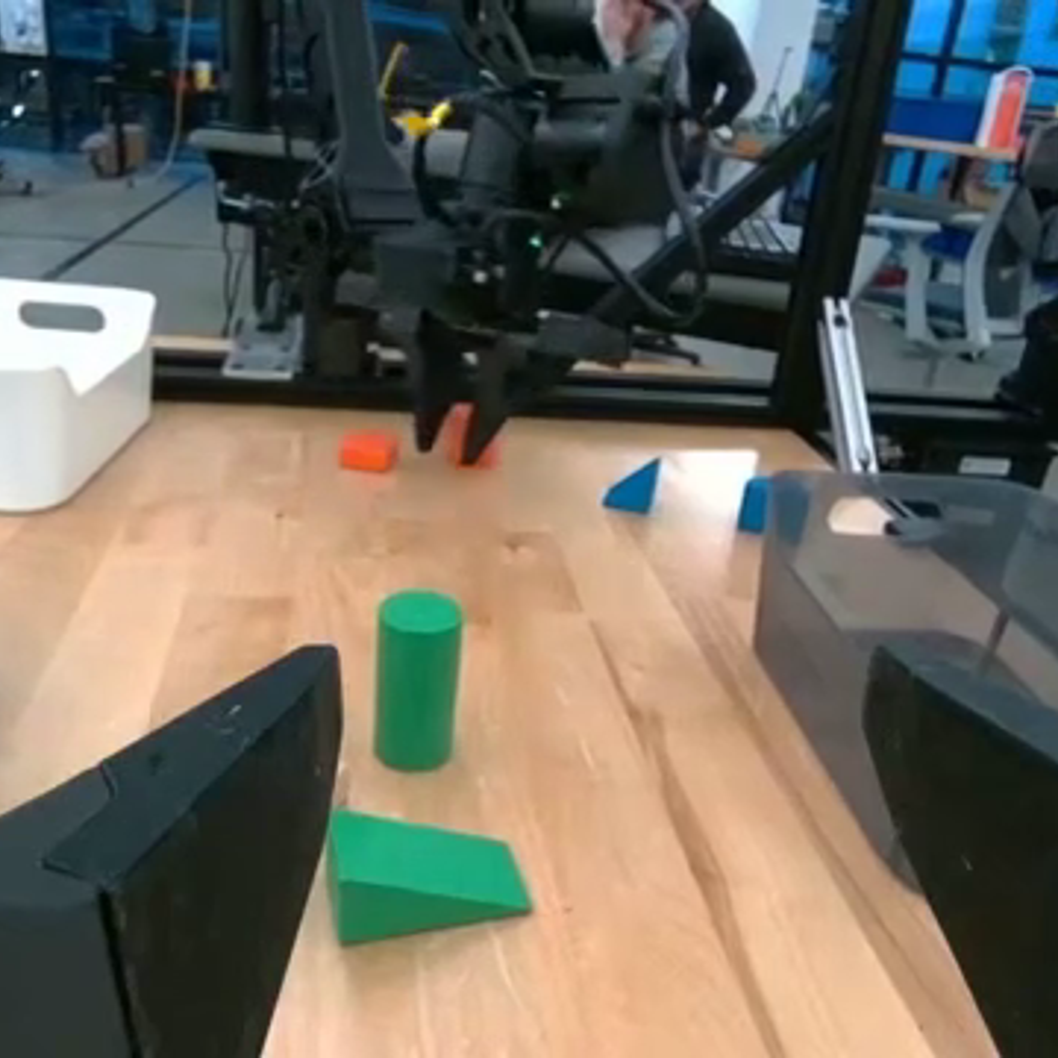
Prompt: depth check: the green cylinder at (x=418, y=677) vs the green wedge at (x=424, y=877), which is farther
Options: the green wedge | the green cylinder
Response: the green cylinder

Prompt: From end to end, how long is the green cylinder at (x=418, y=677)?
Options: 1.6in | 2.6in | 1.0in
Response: 2.6in

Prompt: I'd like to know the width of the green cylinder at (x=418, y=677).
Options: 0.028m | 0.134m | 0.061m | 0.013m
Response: 0.028m

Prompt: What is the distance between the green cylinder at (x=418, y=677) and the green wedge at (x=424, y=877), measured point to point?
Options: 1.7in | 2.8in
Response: 2.8in

